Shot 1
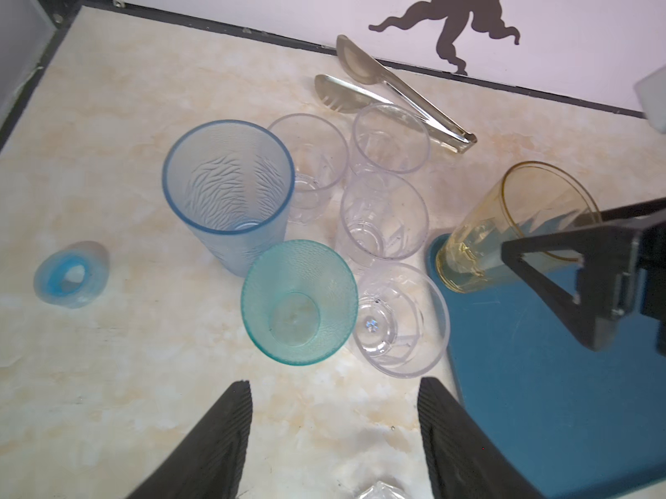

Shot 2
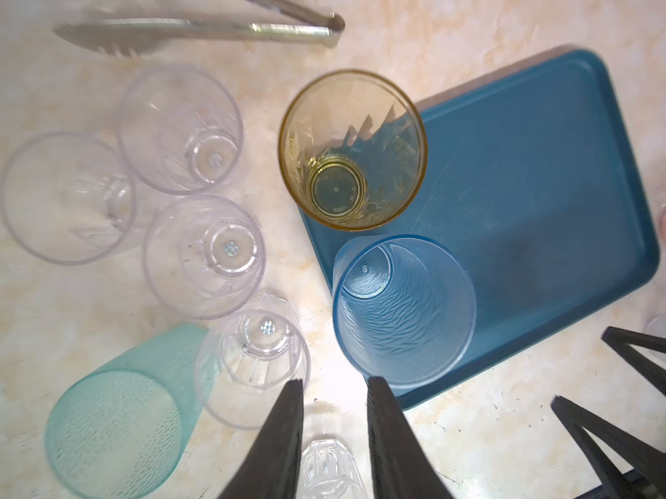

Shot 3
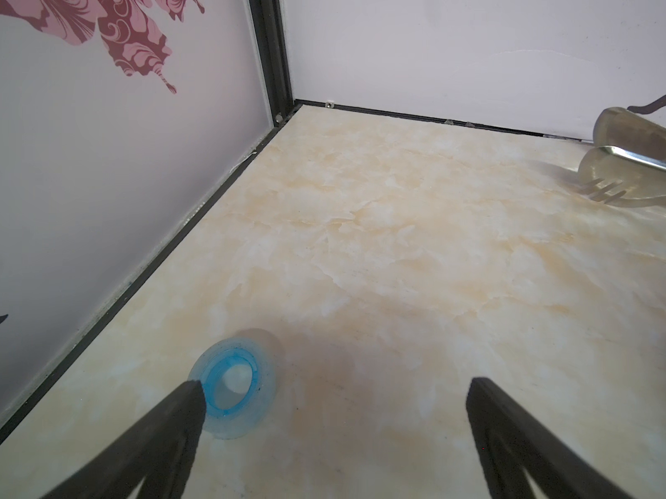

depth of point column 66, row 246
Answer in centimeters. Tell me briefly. Approximately 23.5 cm.
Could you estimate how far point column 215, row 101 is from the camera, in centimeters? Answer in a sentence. The camera is 34.2 cm from point column 215, row 101.
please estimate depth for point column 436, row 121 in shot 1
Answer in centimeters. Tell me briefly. 39.8 cm from the camera.
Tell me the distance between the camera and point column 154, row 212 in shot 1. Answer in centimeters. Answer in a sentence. The camera is 30.2 cm from point column 154, row 212 in shot 1.
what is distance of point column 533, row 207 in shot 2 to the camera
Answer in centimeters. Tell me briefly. Looks like 31.5 cm.
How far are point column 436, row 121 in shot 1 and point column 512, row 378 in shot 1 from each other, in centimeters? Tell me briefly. 32.0 cm or so.
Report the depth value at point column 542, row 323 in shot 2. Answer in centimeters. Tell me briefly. Roughly 32.8 cm.
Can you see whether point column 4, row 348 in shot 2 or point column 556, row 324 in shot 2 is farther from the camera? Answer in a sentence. Point column 556, row 324 in shot 2 is further away.
